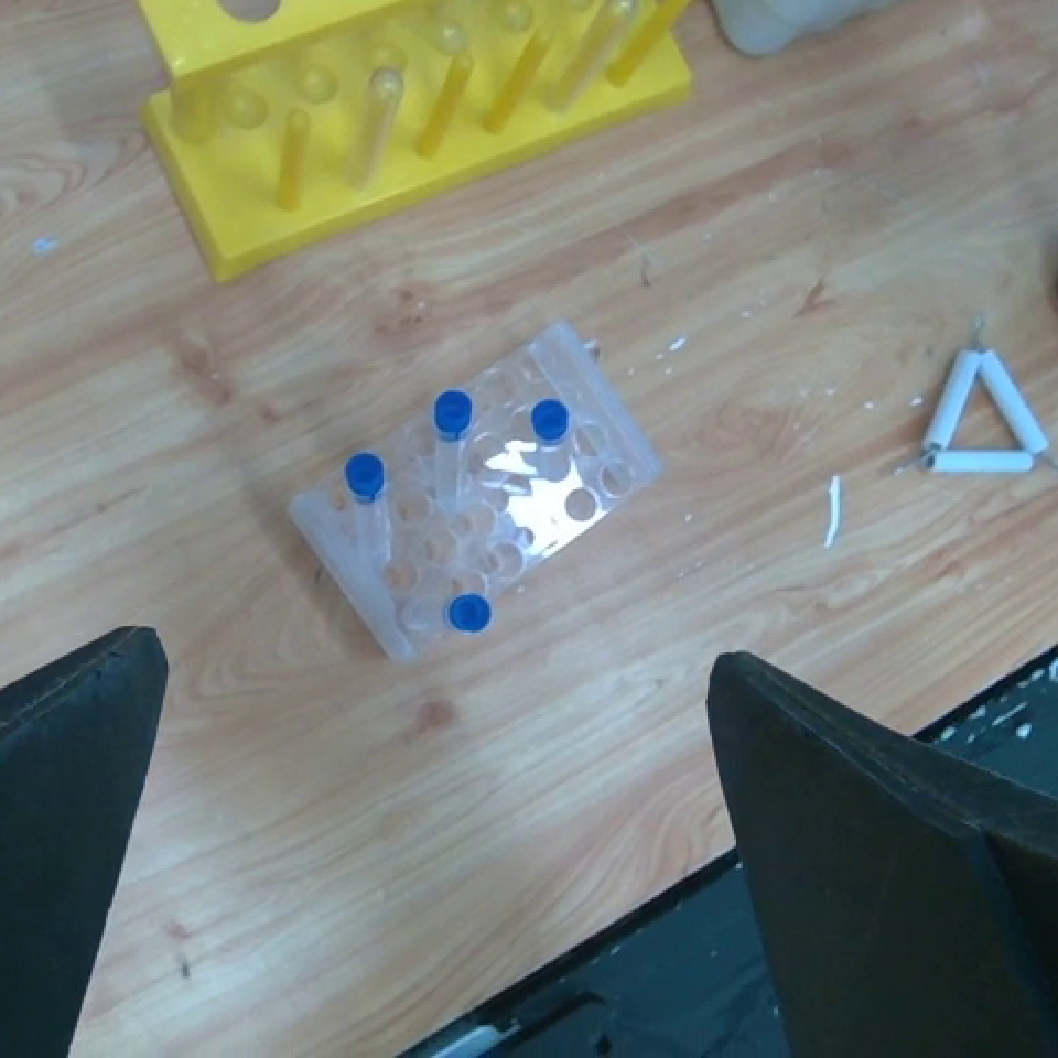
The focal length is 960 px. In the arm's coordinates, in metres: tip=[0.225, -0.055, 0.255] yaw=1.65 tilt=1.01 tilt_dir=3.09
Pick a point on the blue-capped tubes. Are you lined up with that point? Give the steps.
Blue-capped tubes: pixel (452, 415)
Where the gripper would land, going straight down: (323, 653)
Gap right in the picture ≈ 0.036 m
Gap up in the picture ≈ 0.081 m
Picture right, in the arm's axes = (cos(yaw), sin(yaw)) = (cos(1.65), sin(1.65)) = (-0.079, 0.997)
Picture up, in the arm's axes = (-sin(yaw), cos(yaw)) = (-0.997, -0.079)
Move = gap right × picture right + gap up × picture up = 0.036 × (-0.079, 0.997) + 0.081 × (-0.997, -0.079) = (-0.084, 0.029) m
Goal = tip + move = (0.225, -0.055) + (-0.084, 0.029) = (0.141, -0.026) m
Length of the move = √((-0.084)² + 0.029²) = 0.089 m
Lined up (within 0.02 m)? 0.089 ≥ 0.02, so no
